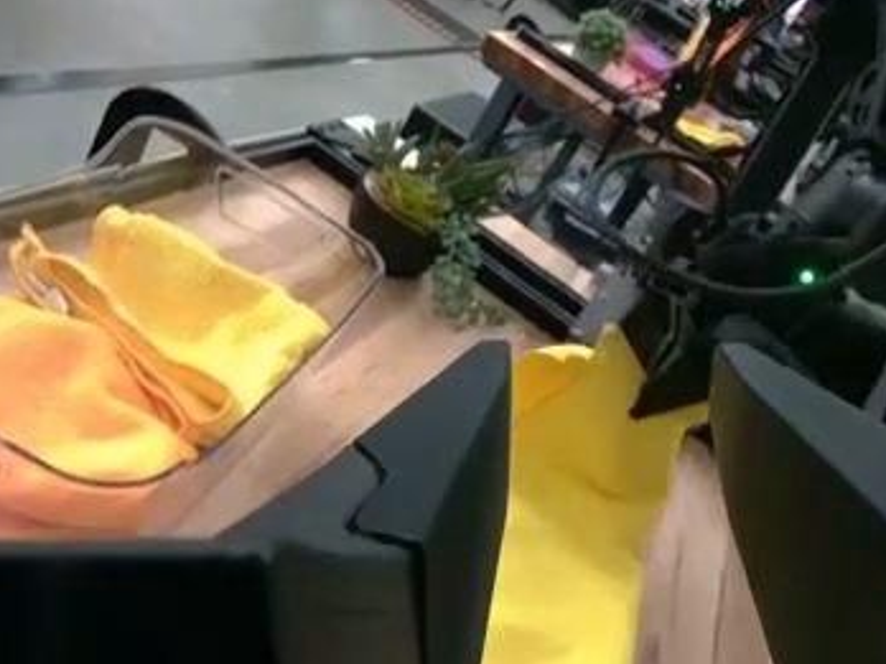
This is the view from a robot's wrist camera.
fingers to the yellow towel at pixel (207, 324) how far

402 mm

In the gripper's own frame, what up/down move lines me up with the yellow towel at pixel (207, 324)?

down 144 mm

